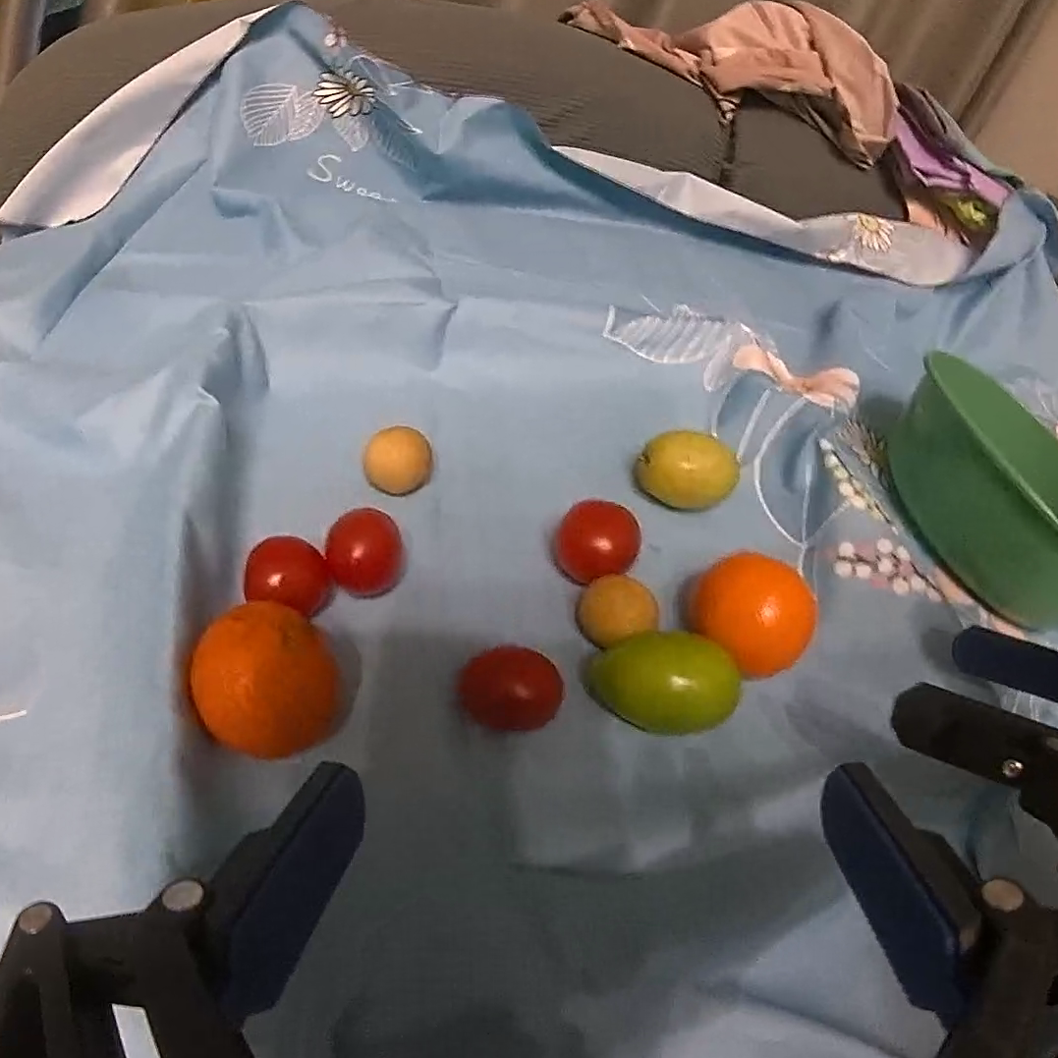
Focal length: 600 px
Would a small pan to the right move the green plastic bowl near (989, 486) closer to the edge of the picture?
no

When the small green oval fruit near (667, 682) and the round orange near (263, 673) are slid together sideways, which edge of the round orange near (263, 673) makes contact, left or right?
right

